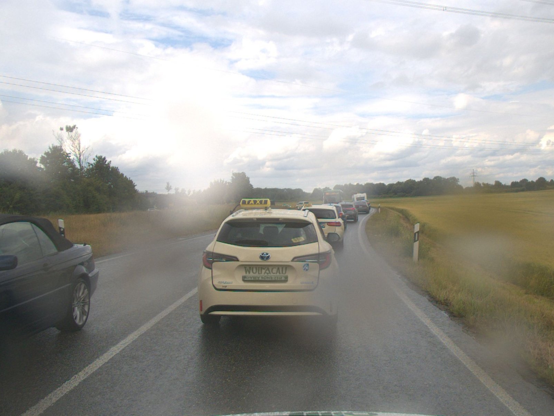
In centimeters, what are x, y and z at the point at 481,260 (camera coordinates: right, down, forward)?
(801, 196, 2153)

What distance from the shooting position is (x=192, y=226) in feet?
117

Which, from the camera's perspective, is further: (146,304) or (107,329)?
(146,304)

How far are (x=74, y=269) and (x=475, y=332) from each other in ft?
16.0

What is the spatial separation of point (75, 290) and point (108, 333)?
114cm

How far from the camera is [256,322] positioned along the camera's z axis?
22.9 feet

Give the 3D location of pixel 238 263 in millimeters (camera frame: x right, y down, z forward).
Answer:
(-422, 588, 6210)

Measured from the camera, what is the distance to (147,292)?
9.74 metres

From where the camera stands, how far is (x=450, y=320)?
7.40 metres

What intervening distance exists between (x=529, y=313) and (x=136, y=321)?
540cm

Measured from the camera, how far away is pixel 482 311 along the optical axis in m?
7.49

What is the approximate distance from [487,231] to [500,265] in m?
13.8

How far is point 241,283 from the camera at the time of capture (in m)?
6.18

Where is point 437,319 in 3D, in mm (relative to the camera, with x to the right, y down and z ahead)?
(2178, 1448, 7517)

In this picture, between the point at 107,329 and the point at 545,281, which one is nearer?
the point at 107,329

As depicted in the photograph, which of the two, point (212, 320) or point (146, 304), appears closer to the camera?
point (212, 320)

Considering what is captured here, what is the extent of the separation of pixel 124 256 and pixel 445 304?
1072 cm

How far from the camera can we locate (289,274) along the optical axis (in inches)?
243

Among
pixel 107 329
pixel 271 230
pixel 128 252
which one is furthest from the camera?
pixel 128 252

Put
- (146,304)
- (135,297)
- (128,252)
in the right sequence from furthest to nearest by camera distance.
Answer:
(128,252) → (135,297) → (146,304)

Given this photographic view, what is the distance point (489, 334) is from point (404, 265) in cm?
675

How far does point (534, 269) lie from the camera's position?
15.9m

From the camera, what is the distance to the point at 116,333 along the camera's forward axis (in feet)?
22.2
